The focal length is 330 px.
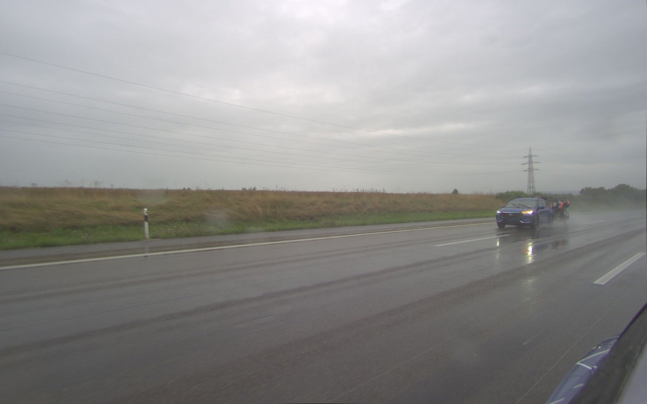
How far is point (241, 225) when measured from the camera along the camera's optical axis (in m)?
17.6

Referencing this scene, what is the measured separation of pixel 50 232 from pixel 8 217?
1.52 m

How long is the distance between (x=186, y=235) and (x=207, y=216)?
390cm

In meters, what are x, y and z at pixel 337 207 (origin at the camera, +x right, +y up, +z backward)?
(1.28, -0.65, -23.91)

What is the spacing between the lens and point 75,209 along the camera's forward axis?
1413cm

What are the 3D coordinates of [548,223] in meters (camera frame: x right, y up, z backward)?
(12.31, -1.31, -17.97)

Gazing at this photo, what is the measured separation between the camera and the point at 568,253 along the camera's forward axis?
9.18 meters

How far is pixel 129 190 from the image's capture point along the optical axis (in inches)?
832

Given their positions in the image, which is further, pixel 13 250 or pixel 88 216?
pixel 88 216

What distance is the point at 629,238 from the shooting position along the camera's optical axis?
13370mm

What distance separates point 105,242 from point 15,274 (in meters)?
5.24

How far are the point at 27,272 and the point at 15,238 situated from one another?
24.1ft

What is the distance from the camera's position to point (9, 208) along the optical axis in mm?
13035

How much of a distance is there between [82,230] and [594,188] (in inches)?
3554

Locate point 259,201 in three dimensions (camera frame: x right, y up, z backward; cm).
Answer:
(-371, -18, -2096)

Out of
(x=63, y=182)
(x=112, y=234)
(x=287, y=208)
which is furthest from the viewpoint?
(x=287, y=208)

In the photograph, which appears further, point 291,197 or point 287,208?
point 291,197

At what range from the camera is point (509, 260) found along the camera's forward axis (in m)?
8.15

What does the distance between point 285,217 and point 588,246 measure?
14.1 meters

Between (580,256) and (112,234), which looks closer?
(580,256)

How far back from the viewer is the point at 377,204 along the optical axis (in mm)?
26502

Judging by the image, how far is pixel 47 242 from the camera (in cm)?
1053

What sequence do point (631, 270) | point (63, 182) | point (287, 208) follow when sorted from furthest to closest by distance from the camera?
point (287, 208) → point (63, 182) → point (631, 270)
